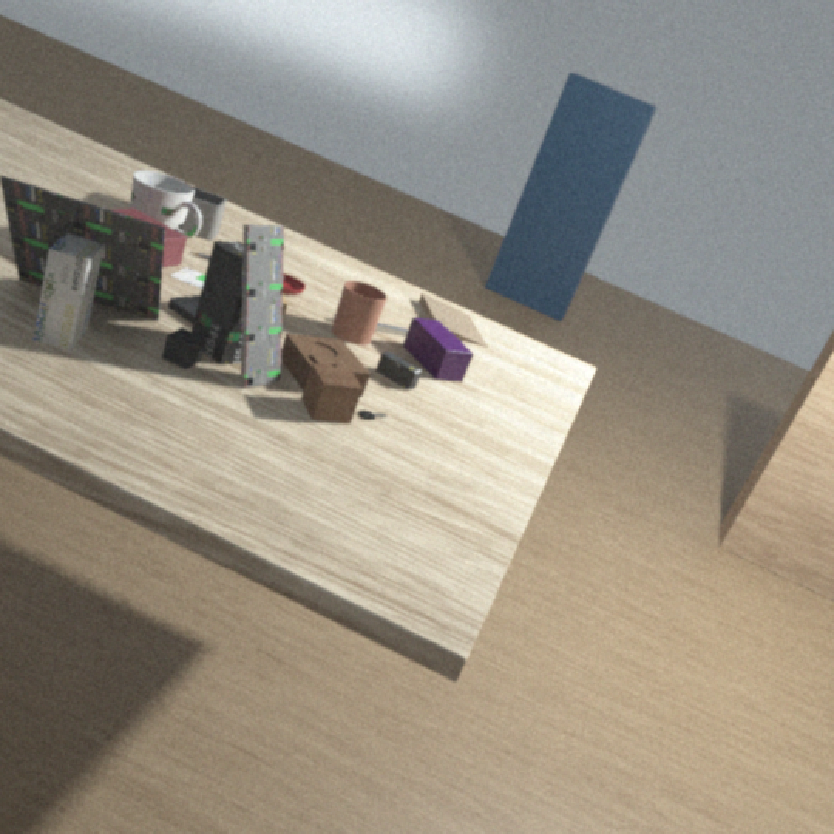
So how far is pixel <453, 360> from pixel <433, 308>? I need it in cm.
26.8
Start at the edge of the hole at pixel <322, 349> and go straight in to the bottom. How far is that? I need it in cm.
0.3
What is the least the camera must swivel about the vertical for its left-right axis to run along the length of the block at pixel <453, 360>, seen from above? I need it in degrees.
60
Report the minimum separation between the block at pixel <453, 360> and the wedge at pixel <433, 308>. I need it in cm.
7.5
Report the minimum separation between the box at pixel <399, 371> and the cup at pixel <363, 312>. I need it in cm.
7.0
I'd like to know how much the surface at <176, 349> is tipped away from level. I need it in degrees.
89
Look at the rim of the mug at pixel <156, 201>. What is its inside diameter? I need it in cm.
8.6
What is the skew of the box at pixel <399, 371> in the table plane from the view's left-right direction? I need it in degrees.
30
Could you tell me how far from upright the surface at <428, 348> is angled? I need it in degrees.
1
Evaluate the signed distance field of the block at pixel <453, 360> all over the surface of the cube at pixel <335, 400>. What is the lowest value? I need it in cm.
22.0
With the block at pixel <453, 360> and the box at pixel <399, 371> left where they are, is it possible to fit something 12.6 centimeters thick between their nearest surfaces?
no
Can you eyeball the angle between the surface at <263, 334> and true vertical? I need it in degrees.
20
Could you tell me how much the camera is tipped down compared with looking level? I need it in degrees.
25
